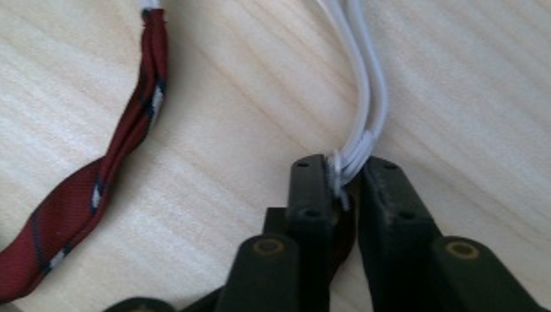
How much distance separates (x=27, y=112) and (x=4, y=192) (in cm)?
2.5

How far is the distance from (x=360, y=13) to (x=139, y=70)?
0.211 ft

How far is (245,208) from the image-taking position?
0.11 meters

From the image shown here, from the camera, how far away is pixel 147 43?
10.9 centimetres

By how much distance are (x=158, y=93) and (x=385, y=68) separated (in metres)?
0.06

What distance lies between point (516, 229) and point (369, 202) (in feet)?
0.19

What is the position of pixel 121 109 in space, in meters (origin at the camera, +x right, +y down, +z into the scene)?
(-0.044, -0.014, 0.115)

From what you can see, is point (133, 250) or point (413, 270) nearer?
point (413, 270)

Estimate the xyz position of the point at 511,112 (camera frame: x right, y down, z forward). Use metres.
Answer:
(0.068, -0.012, 0.105)

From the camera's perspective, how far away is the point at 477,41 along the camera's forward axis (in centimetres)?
10.5

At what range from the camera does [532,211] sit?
10.7cm

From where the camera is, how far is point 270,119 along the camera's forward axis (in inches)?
4.39

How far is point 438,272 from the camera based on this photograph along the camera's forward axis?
6.2 cm

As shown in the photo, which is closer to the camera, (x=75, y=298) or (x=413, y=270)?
(x=413, y=270)

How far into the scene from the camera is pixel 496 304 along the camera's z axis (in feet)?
0.17

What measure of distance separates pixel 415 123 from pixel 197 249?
7.4 cm

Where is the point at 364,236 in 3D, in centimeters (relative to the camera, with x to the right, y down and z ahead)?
(2.0, 1.8, 8.6)

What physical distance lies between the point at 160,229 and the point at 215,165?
0.03 metres

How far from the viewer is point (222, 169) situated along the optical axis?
11.4cm

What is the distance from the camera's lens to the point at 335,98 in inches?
4.31
